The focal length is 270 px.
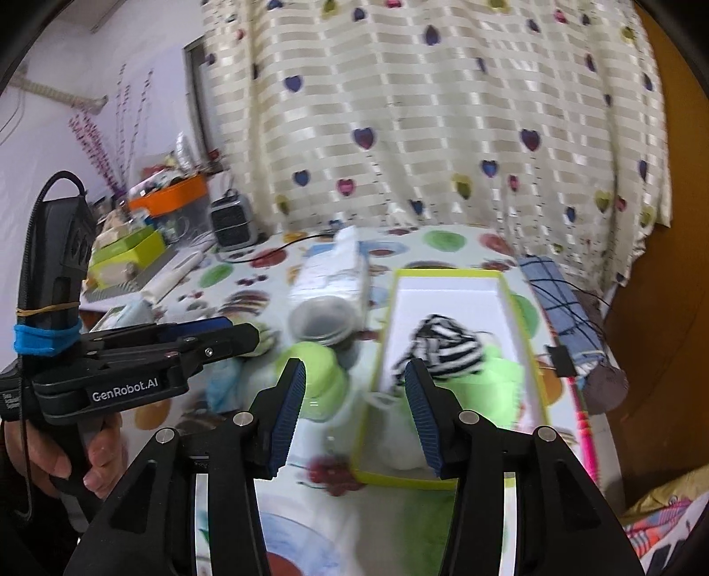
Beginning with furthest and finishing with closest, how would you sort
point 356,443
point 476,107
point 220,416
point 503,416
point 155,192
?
1. point 155,192
2. point 476,107
3. point 220,416
4. point 356,443
5. point 503,416

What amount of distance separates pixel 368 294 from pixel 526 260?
1.898 feet

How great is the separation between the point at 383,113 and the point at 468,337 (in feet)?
1.974

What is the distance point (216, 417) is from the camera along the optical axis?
246mm

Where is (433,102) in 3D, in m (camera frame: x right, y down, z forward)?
(0.198, -0.478, 0.521)

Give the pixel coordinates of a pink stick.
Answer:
(585,434)

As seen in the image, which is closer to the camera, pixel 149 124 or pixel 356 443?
pixel 356 443

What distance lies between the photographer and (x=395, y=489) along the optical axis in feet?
0.566

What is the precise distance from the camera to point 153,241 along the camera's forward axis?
26.00 inches

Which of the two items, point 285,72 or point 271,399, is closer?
point 271,399

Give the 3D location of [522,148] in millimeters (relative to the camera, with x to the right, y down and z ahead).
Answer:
(452, -395, 541)

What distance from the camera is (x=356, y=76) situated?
20.54 inches

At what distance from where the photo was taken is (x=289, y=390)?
0.308 feet

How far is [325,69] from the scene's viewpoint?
0.523 meters

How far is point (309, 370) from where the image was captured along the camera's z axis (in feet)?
0.702

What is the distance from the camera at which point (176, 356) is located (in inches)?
3.99

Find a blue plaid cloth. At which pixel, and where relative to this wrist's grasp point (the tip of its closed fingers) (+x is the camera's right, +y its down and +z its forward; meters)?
(559, 301), offset (0.522, -0.025, 0.419)

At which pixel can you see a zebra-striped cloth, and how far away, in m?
(439,346), 0.202 m

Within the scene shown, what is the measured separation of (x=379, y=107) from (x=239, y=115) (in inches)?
14.39

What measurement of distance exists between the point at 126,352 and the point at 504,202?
0.779m
